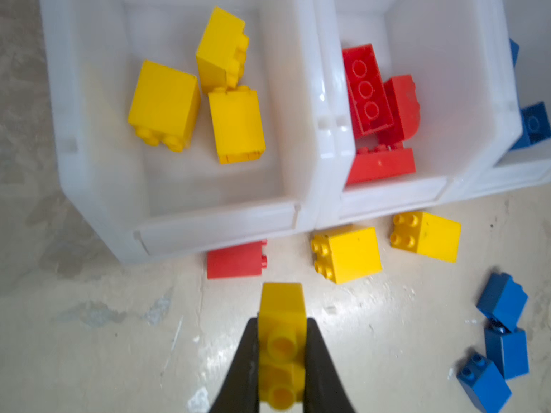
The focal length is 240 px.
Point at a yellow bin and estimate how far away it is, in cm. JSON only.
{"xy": [214, 226], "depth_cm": 14.0}
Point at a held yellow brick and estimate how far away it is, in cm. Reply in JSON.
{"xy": [282, 323], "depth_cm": 7.8}
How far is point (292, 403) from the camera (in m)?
0.08
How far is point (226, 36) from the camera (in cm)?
14.3
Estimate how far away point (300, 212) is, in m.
0.15
